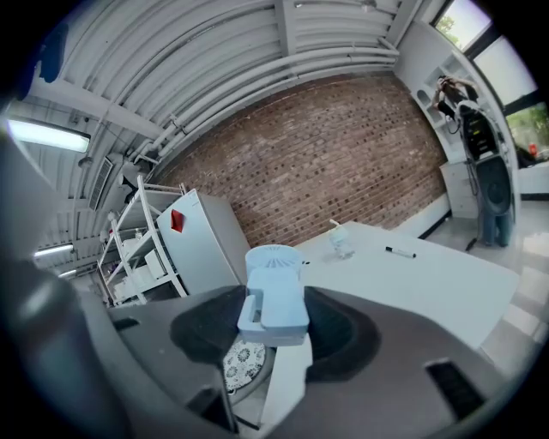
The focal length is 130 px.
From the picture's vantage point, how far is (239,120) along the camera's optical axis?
56.54 inches

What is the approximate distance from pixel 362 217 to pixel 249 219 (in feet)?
4.380

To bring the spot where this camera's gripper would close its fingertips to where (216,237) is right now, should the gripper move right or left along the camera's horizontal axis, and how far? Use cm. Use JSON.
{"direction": "left", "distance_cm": 42.6}

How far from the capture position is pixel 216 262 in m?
0.916

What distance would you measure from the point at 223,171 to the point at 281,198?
82.1 cm

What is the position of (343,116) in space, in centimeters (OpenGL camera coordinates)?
(86.6, 136.0, -125.6)

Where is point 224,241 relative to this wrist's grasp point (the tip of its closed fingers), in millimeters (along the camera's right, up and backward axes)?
(-397, -88, -889)

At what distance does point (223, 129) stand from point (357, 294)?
2117mm

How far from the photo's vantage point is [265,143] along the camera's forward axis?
142.2 cm

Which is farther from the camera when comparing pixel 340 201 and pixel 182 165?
pixel 182 165

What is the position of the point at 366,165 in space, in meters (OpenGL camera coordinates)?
(1.087, 0.686, -1.283)

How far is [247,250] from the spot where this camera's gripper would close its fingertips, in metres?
1.302

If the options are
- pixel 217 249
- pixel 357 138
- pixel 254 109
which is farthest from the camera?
pixel 254 109

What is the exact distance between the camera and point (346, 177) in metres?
1.335

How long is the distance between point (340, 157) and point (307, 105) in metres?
0.830

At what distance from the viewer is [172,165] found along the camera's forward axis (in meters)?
1.639

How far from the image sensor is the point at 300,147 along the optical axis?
1373 mm

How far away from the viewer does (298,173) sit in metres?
1.406

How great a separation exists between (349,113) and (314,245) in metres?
1.727

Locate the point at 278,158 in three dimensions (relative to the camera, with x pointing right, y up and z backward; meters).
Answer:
(0.040, 0.763, -1.418)

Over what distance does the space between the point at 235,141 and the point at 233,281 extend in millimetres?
1610

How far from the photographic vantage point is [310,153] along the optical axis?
4.472ft

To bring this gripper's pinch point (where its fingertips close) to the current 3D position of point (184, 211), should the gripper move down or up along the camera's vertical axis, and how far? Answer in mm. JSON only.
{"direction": "up", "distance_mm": 151}

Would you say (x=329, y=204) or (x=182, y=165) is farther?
(x=182, y=165)

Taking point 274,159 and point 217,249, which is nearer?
point 217,249

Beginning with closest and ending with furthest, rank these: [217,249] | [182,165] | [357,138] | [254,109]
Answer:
[217,249]
[357,138]
[254,109]
[182,165]

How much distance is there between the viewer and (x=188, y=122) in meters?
1.240
